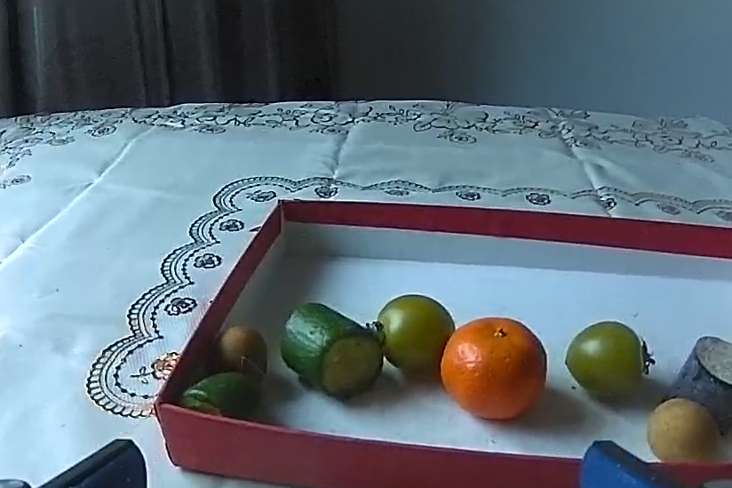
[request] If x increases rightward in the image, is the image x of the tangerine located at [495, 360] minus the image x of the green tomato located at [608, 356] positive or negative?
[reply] negative
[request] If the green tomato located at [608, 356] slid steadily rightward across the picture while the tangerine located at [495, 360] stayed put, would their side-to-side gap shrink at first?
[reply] no
